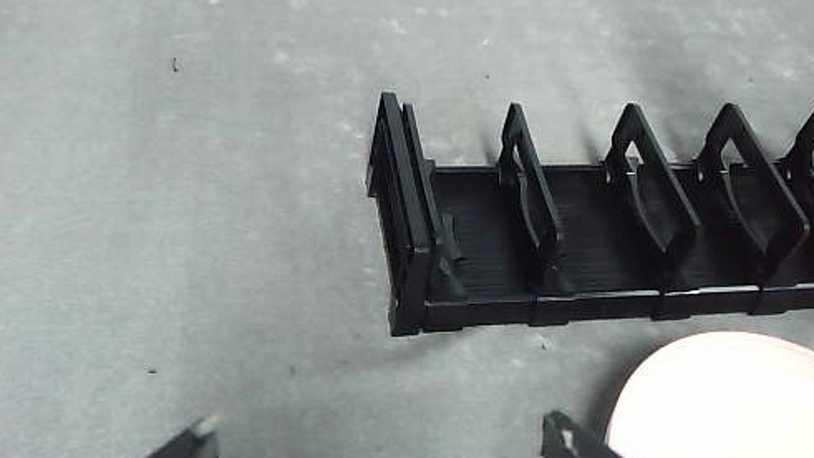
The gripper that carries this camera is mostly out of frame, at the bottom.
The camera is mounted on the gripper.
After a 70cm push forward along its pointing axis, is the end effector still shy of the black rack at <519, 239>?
nope
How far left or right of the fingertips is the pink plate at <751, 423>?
right by 20.4cm
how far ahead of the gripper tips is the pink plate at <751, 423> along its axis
25.7cm
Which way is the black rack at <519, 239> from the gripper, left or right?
right
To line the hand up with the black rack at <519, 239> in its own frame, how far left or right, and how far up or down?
right by 8.4cm; down by 8.2cm
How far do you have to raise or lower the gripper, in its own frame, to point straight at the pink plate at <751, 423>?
down by 16.3cm
